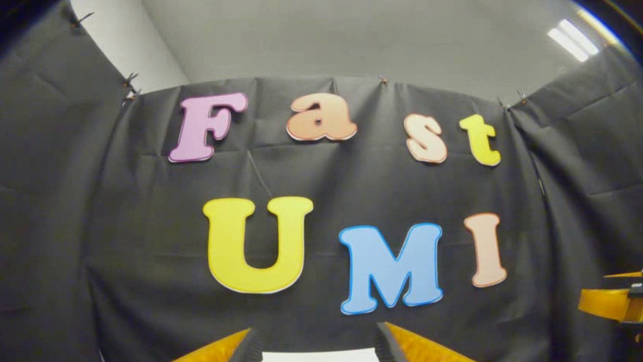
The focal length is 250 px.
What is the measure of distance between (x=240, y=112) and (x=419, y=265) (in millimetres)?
914

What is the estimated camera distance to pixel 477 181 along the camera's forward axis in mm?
878

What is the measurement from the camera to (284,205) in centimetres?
77.6

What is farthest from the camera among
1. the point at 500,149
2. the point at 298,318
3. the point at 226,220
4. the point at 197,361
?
the point at 500,149

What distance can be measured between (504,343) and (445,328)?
0.322 meters

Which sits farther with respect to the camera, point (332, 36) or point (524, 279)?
point (332, 36)

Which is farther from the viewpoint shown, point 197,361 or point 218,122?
point 218,122

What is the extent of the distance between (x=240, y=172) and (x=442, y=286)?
32.65 inches

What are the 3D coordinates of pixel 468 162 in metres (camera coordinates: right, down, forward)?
(0.607, -0.110, 0.909)

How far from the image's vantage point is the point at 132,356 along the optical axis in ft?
1.452

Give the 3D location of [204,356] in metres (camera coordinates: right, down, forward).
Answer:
(-0.058, 0.095, 0.082)

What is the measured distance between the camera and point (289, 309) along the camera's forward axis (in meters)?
0.643

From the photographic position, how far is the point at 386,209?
0.807 m

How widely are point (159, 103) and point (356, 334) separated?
1270 millimetres

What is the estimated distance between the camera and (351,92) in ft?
3.270

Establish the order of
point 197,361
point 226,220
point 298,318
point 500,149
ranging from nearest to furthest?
point 197,361 < point 298,318 < point 226,220 < point 500,149

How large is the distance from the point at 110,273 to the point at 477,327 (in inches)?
51.97

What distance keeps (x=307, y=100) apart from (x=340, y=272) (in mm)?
734

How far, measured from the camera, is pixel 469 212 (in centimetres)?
82.5

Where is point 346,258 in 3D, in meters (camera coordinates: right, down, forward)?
(0.081, 0.274, 0.738)

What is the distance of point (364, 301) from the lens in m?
0.686

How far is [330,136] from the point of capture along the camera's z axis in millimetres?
897

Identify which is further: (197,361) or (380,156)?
(380,156)
